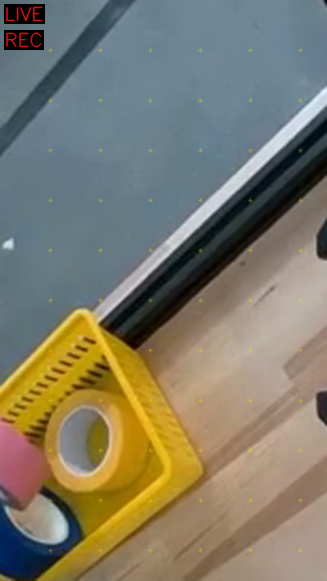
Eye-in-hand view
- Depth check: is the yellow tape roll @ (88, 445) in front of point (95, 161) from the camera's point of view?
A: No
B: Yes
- B
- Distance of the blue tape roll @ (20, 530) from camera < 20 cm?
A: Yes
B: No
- B
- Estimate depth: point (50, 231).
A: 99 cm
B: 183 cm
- B
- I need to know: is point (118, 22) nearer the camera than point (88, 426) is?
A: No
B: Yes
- A
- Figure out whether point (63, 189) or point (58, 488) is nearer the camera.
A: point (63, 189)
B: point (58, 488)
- B
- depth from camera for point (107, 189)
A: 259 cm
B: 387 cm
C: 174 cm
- C
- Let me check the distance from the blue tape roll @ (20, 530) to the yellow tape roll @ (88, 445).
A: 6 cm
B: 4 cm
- A
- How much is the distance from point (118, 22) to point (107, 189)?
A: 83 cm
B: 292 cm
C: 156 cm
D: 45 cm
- D
